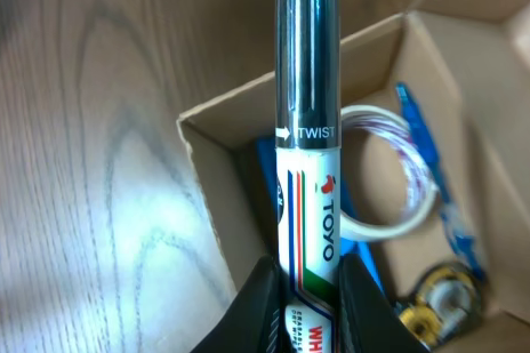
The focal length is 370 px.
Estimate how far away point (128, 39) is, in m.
0.321
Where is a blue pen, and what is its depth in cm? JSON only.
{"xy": [459, 239], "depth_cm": 24.8}
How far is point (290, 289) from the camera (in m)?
0.083
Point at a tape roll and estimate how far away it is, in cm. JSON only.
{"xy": [368, 118], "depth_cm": 26.2}
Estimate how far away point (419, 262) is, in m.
0.260
